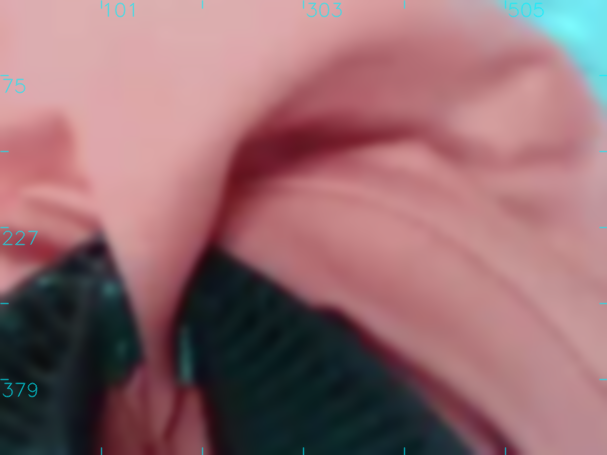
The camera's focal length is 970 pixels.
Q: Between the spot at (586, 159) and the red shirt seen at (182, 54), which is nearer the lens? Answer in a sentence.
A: Looking at the red shirt seen at (182, 54) and the spot at (586, 159), what sits nearer the lens is the red shirt seen at (182, 54).
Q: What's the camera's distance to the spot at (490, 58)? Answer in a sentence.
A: The distance from the camera to the spot at (490, 58) comes out to 0.132 m.
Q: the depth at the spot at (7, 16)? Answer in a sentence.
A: The distance from the camera to the spot at (7, 16) comes out to 0.115 m.
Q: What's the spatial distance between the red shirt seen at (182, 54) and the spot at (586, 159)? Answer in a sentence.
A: The vector from the red shirt seen at (182, 54) to the spot at (586, 159) has a length of 0.059 m.
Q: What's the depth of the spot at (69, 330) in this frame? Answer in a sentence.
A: The scene depth at the spot at (69, 330) is 0.109 m.
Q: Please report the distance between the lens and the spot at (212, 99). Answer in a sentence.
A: The distance from the camera to the spot at (212, 99) is 0.121 m.
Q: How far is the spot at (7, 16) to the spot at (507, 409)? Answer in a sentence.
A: Taking depth into account, the spot at (7, 16) and the spot at (507, 409) are 0.087 m apart.
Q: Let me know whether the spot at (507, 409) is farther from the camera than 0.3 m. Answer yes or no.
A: No.
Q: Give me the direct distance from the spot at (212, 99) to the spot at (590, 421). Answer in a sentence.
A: Taking depth into account, the spot at (212, 99) and the spot at (590, 421) are 0.072 m apart.
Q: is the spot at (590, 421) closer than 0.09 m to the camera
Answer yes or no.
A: No.
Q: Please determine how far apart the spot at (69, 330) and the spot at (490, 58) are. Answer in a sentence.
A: The direct distance between the spot at (69, 330) and the spot at (490, 58) works out to 0.066 m.
